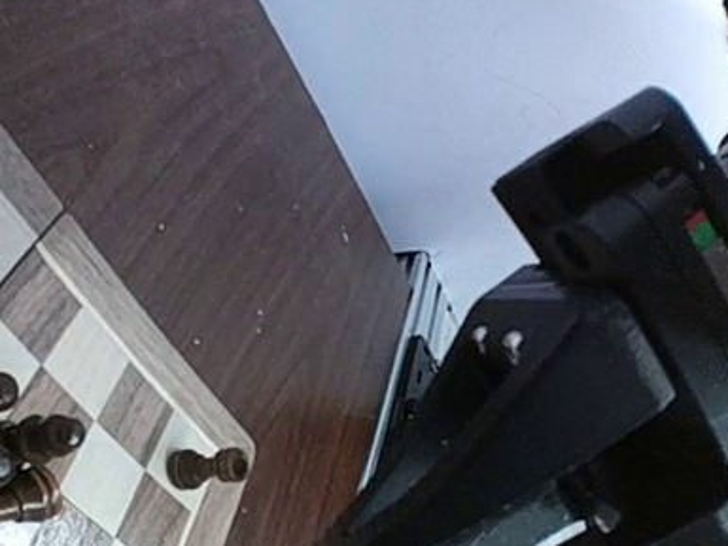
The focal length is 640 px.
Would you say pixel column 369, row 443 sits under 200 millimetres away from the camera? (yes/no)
no
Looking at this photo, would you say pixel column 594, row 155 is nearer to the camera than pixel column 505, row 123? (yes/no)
yes
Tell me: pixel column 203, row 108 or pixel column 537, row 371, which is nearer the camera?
Pixel column 203, row 108 and pixel column 537, row 371 differ in depth, and the closer of them is pixel column 537, row 371.
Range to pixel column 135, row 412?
The camera's distance to pixel column 135, row 412 comes out to 228 millimetres.
